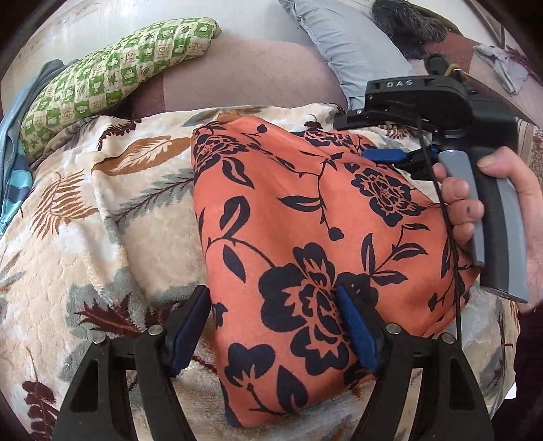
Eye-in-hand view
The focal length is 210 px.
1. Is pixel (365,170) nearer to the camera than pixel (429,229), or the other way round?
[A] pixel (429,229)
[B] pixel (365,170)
A
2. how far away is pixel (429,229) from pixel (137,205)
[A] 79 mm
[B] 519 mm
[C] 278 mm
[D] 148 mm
C
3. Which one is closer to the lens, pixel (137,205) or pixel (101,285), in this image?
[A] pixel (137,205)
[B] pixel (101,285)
B
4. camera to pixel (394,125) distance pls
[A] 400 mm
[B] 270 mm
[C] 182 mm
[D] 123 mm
A
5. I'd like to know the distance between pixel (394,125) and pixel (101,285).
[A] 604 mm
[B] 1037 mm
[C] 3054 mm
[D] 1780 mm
A
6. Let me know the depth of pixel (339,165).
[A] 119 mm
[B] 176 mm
B
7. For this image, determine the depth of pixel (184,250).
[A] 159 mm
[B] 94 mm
A
